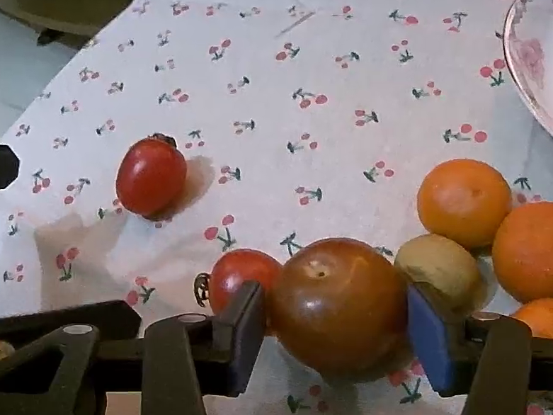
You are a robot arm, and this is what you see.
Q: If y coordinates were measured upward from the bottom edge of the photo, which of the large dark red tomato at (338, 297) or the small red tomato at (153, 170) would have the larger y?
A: the small red tomato
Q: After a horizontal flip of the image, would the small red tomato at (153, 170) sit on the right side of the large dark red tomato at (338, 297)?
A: yes
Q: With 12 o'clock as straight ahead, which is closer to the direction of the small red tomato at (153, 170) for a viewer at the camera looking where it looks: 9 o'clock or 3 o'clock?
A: 9 o'clock
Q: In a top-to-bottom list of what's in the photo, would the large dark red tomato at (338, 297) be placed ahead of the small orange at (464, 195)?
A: no
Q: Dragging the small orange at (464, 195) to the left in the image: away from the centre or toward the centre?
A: toward the centre
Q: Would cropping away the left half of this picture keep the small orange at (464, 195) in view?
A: yes
